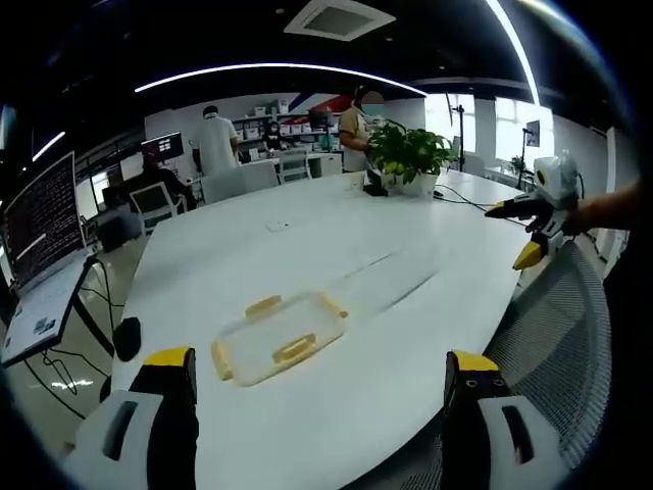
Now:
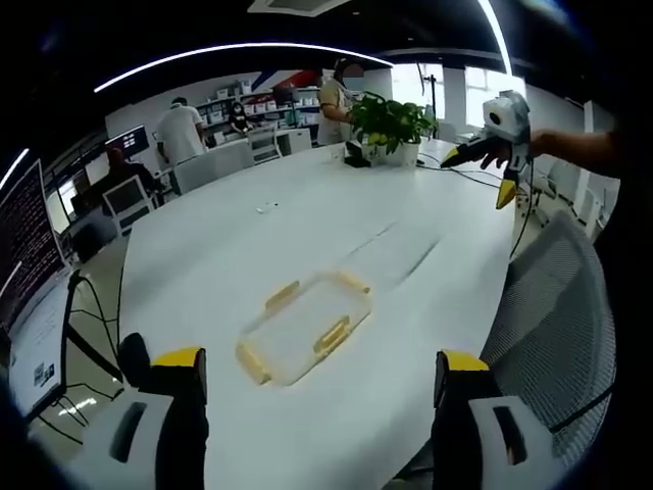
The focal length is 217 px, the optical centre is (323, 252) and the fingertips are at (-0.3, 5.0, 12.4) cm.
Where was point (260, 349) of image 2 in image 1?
[229, 350]
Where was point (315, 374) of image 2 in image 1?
[275, 381]
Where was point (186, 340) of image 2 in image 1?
[177, 333]
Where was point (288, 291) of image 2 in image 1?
[268, 303]
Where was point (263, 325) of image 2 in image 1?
[241, 330]
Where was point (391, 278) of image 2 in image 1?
[374, 305]
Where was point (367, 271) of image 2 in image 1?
[351, 296]
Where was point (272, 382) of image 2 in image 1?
[233, 380]
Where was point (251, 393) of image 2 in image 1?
[213, 386]
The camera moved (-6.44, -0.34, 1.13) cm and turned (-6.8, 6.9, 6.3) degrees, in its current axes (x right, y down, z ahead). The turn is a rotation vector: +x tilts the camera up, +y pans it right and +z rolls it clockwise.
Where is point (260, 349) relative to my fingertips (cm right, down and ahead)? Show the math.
In image 1: (229, 350)
Lens distortion: too large to triangulate
Depth by eye ≈ 25.7 cm
Right of the camera ≈ -8.3 cm
Down from the camera ≈ 12.9 cm
Offset = (right, down, depth) − fingertips = (-8.3, 12.9, 25.7) − (-0.3, 5.0, 12.4) = (-8.0, 7.9, 13.3) cm
Between the fingers? no
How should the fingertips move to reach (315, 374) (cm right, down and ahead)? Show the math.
In image 1: (275, 381)
Lens distortion: too large to triangulate
Depth by eye ≈ 22.7 cm
Right of the camera ≈ -0.9 cm
Down from the camera ≈ 14.4 cm
Offset = (right, down, depth) − fingertips = (-0.9, 14.4, 22.7) − (-0.3, 5.0, 12.4) = (-0.6, 9.4, 10.3) cm
Between the fingers? no
